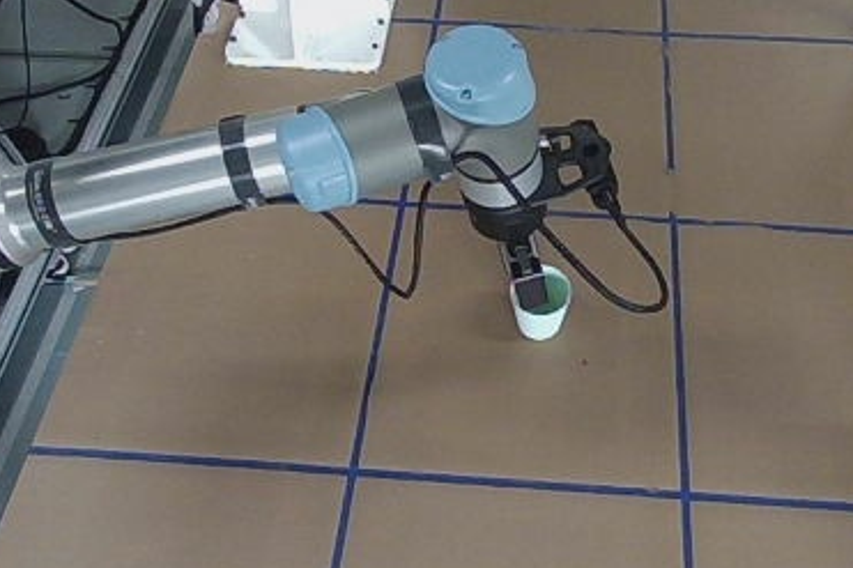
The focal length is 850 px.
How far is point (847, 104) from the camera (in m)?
1.373
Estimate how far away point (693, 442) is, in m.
1.044
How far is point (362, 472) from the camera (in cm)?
102.5
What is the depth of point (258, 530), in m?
0.985
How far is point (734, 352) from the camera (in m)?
1.118
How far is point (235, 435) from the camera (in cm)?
105.2
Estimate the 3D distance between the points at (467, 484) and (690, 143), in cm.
63.1
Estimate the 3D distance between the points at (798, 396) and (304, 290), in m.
0.669
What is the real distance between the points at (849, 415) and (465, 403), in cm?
48.3
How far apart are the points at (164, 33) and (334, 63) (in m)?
1.495
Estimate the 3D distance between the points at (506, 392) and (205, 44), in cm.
82.0
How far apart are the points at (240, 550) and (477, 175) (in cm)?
57.8
